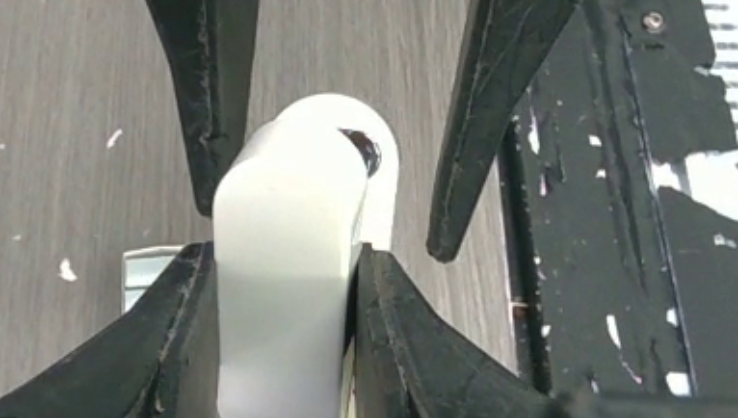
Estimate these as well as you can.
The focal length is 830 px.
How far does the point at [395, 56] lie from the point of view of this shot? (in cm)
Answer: 40.3
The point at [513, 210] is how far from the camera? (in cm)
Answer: 39.2
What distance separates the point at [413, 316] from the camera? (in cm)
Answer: 10.7
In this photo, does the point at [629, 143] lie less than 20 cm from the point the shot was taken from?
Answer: No
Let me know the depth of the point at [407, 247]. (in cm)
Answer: 37.1
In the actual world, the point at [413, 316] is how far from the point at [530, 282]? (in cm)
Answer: 27.7
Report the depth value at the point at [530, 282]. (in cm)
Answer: 37.6
